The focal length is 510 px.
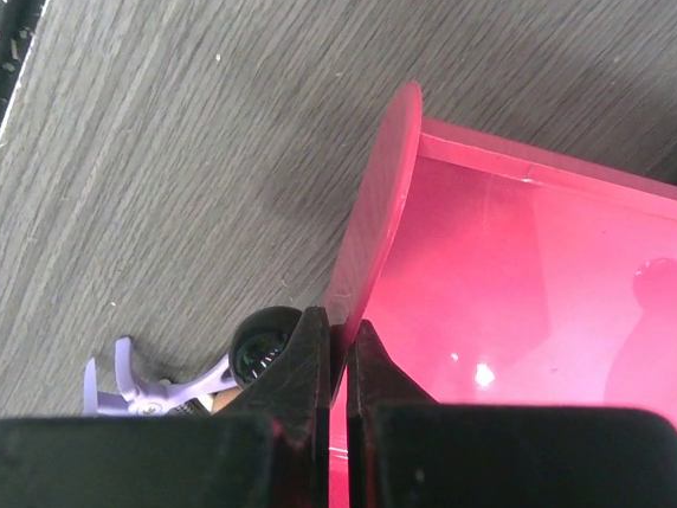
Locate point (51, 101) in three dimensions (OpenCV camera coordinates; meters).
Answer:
(-0.091, -0.048, 0.164)

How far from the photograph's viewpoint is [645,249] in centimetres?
18.8

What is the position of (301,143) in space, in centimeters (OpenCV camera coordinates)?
(-1.3, -4.0, 18.8)

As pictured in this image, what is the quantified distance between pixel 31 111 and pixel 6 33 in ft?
0.078

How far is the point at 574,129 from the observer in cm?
20.3

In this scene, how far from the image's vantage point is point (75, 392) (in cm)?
25.0

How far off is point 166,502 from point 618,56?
212 mm

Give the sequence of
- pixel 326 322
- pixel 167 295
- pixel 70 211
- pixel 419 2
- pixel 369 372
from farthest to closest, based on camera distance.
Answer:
pixel 167 295
pixel 70 211
pixel 419 2
pixel 326 322
pixel 369 372

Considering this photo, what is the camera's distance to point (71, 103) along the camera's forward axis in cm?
16.6

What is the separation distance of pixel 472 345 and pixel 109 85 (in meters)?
0.160

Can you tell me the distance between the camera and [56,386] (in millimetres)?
245

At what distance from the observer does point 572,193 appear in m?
0.169

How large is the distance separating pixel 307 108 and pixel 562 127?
0.102 metres

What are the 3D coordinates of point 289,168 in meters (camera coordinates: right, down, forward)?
(-0.018, -0.032, 0.193)

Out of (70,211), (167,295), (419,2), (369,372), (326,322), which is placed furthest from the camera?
(167,295)

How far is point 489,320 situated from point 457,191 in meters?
0.059

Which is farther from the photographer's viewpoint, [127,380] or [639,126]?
[127,380]

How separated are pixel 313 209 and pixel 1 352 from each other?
0.500 ft

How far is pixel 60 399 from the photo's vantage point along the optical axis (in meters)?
0.252

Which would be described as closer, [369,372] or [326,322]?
[369,372]

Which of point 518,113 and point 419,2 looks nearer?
point 419,2

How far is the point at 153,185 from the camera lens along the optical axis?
0.188 metres

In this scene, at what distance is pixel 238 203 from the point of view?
0.653 ft
